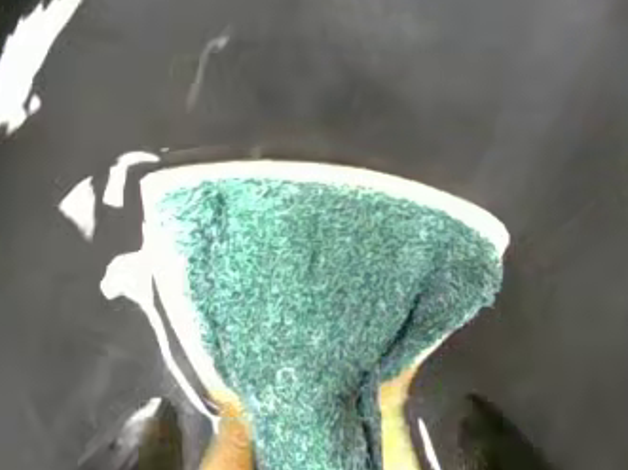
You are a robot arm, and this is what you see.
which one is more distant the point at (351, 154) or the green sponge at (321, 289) The point at (351, 154)
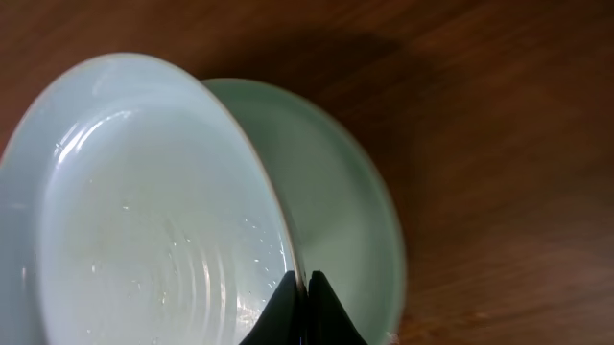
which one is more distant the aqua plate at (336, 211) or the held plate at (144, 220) The aqua plate
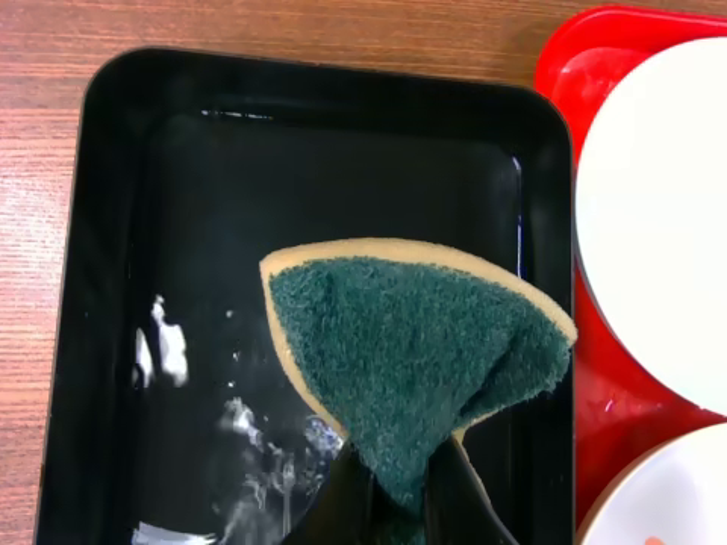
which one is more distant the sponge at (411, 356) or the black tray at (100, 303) The black tray
